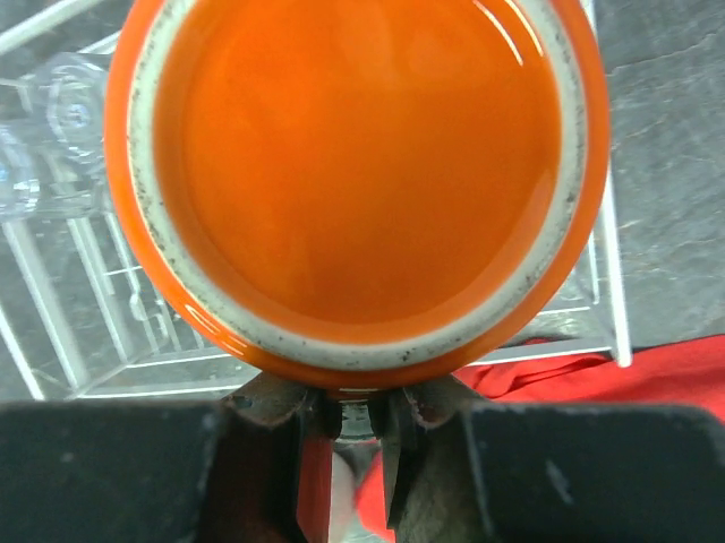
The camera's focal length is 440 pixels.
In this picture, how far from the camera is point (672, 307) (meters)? Roughly 0.315 metres
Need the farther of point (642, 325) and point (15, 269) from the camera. Point (15, 269)
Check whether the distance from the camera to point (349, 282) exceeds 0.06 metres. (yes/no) Yes
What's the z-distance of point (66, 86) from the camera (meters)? Roughly 0.252 metres
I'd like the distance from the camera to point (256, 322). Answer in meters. Roughly 0.071 metres
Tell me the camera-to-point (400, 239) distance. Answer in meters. Roughly 0.075 metres
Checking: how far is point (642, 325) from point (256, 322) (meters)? Roughly 0.340 metres
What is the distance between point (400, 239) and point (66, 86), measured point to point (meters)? Roughly 0.270 metres
